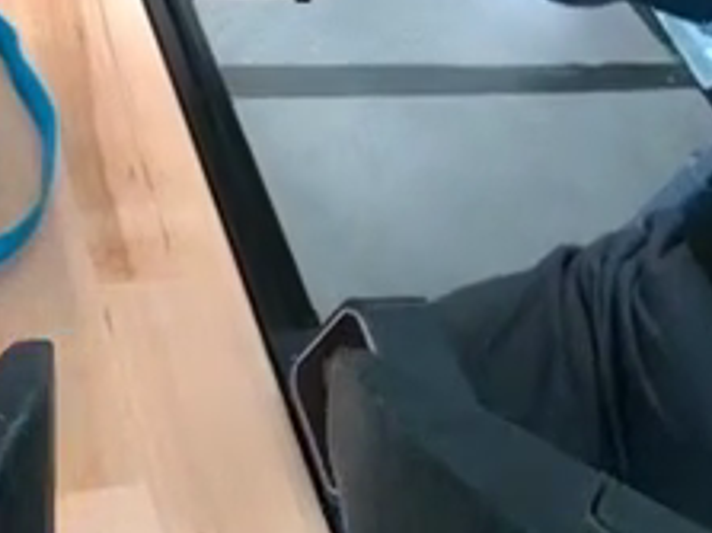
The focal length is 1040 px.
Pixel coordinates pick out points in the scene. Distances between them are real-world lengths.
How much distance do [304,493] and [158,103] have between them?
0.159m

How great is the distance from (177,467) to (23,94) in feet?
0.495

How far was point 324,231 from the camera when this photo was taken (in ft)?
5.089

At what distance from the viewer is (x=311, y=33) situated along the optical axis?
71.25 inches

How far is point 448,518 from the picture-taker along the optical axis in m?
0.082

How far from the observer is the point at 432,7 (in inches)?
78.35

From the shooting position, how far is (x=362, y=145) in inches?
66.60

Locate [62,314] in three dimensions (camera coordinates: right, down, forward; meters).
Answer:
(-0.092, 0.015, 0.317)

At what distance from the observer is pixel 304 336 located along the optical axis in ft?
1.134

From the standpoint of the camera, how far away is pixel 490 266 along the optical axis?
164.2 centimetres

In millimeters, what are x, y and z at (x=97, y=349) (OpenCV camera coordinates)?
(-80, 26, 316)

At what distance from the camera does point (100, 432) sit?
30.0cm

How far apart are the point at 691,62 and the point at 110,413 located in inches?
80.91

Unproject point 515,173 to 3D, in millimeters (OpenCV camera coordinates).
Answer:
(246, -153, 1793)

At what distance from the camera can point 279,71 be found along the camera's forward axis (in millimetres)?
1722
